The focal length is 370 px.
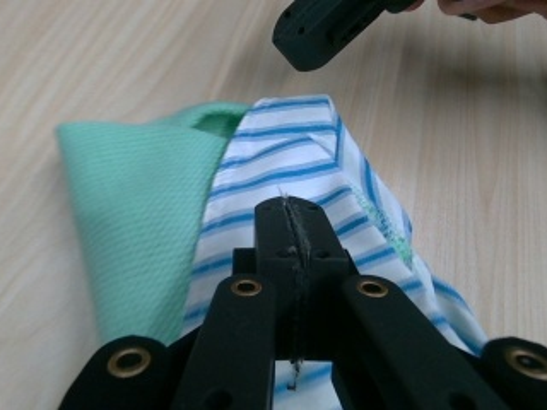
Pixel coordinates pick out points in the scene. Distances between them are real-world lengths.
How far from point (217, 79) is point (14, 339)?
153mm

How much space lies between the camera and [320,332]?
7.9 centimetres

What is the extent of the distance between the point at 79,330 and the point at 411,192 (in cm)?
16.4

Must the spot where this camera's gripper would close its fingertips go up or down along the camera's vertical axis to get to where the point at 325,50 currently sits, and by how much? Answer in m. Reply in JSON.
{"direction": "up", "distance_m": 0.071}

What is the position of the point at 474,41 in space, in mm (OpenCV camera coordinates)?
(142, -116, 269)

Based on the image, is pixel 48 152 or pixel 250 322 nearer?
pixel 250 322

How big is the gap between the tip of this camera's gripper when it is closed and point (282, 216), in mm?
18

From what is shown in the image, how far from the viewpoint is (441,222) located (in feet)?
0.624

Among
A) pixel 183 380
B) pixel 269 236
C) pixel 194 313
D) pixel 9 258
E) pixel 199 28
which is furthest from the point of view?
pixel 199 28

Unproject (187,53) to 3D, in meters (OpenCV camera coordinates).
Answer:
(-0.049, -0.086, 0.207)

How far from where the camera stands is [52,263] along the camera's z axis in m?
0.140

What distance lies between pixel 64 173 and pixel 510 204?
225mm

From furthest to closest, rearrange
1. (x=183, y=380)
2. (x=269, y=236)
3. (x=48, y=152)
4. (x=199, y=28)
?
(x=199, y=28), (x=48, y=152), (x=269, y=236), (x=183, y=380)

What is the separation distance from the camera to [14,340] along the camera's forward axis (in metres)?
0.126

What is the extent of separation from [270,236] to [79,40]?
181 mm

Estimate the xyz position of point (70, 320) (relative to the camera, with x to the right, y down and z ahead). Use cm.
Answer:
(-7.5, 4.3, 13.3)

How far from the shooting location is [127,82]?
0.189m

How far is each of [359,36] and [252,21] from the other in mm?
71

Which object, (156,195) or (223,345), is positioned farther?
(156,195)

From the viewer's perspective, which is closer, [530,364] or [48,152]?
[530,364]

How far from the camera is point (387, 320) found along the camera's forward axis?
0.211 ft

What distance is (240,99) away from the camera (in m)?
0.200

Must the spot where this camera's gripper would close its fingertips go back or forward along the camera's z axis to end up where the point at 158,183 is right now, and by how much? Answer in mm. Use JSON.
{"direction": "forward", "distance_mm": 32}

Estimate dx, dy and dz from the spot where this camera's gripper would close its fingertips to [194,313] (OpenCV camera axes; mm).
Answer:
(-28, 27, 2)

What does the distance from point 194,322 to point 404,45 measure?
0.226 metres

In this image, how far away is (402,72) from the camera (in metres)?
0.238

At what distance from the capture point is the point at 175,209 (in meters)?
0.142
